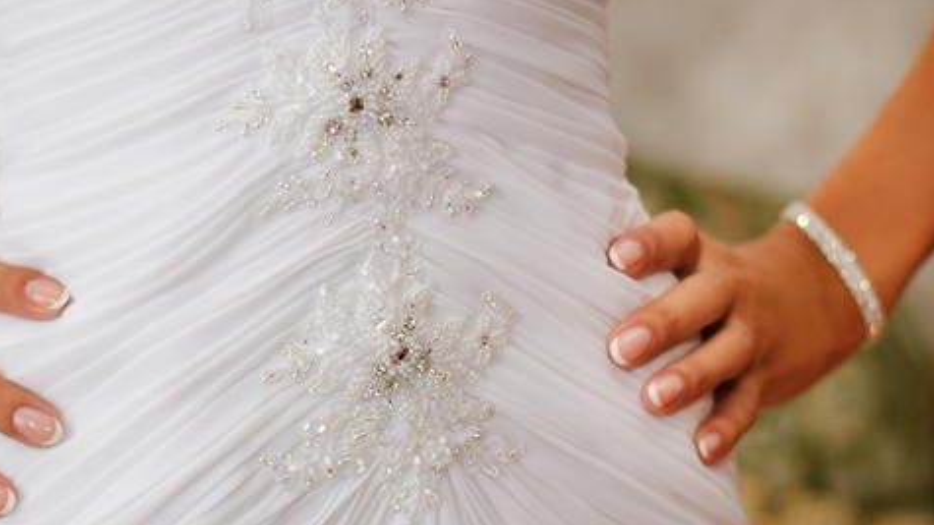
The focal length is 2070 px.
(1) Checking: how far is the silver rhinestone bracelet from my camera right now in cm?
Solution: In camera coordinates, the silver rhinestone bracelet has a depth of 76.9 cm.
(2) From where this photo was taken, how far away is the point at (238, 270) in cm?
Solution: Judging by eye, the point at (238, 270) is 60.2 cm from the camera.
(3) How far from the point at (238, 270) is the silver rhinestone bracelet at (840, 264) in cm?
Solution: Measured in 3D, the distance from the silver rhinestone bracelet at (840, 264) to the point at (238, 270) is 27.4 cm.
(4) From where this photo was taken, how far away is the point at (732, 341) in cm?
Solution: The distance between the lens and the point at (732, 341) is 68.2 cm.
